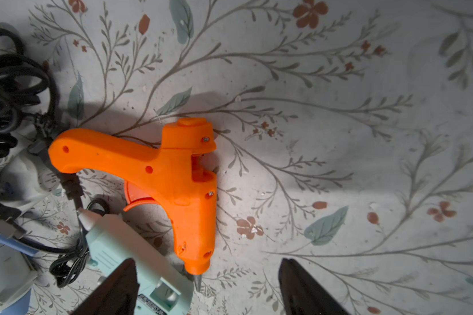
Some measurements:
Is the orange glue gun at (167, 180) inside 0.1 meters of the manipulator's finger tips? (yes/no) Yes
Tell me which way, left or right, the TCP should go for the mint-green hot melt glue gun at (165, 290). Left
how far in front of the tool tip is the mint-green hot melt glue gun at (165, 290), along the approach 3.0 centimeters
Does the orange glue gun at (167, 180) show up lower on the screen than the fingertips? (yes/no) No
